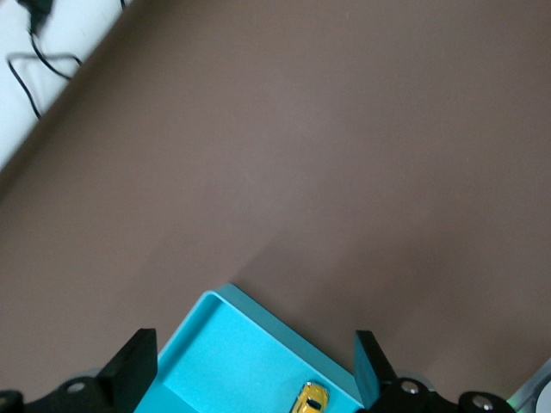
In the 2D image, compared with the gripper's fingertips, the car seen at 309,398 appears lower.
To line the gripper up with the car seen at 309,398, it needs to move 6 centimetres right.
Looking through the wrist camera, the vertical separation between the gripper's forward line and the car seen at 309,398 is 26 centimetres down.
